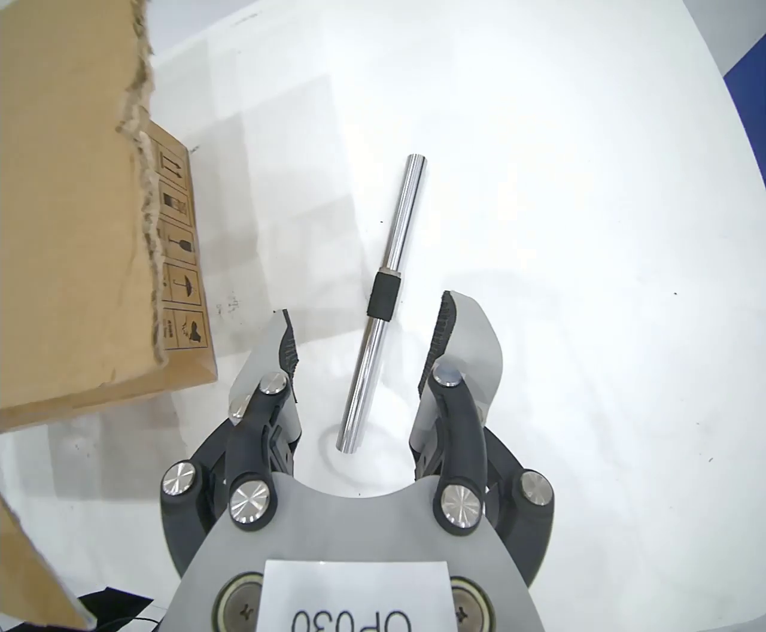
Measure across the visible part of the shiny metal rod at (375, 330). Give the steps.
Real size ≈ 22.2 cm
Edge pixels: (345, 452), (419, 154)
Size in the image = √((419 − 345)² + (452 − 154)²) = 307 px
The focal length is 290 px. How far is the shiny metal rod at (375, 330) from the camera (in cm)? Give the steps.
Distance from the camera = focal length × real size ÷ size in the image = 290 × 22.2 ÷ 307 = 21.0 cm
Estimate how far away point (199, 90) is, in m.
0.27
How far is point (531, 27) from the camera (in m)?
0.20
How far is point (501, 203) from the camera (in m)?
0.20
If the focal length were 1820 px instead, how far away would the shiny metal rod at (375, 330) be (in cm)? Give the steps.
Distance from the camera = focal length × real size ÷ size in the image = 1820 × 22.2 ÷ 307 = 131.6 cm
